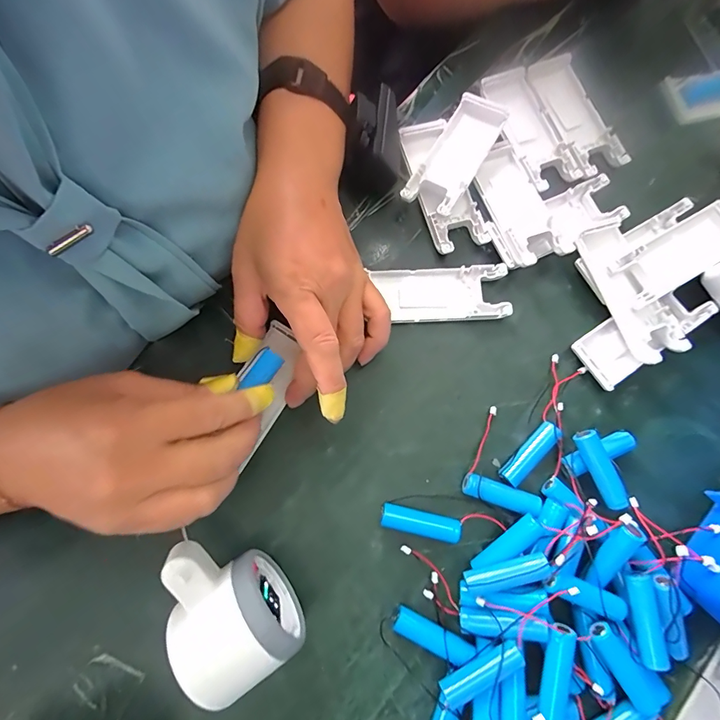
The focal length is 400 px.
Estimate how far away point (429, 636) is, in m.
0.24
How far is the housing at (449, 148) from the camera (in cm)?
30.4
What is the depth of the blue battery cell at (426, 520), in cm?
26.0
